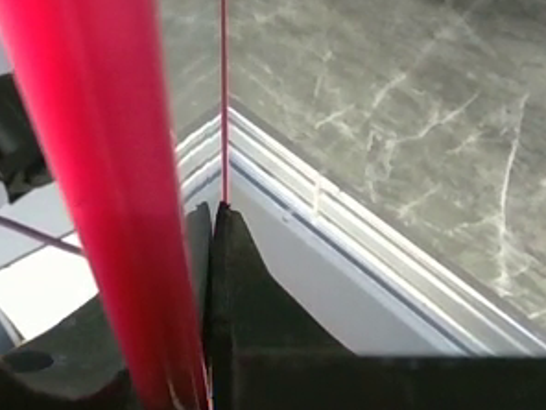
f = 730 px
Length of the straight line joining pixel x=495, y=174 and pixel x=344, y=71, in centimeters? The real-world distance between pixel x=495, y=174 and pixel x=344, y=71 is approximately 9.6 cm.
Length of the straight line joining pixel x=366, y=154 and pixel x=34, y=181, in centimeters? The real-world distance between pixel x=366, y=154 and pixel x=34, y=181 is approximately 26.9 cm.
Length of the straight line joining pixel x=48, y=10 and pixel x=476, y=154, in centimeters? The real-world distance between pixel x=48, y=10 and pixel x=476, y=154 is approximately 32.5 cm.
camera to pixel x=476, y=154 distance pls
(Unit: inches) Pixel x=476, y=154 is at a depth of 13.9 in.
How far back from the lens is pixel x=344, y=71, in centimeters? The distance between the lens and pixel x=344, y=71 is 38.8 cm.
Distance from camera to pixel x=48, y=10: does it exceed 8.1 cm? no
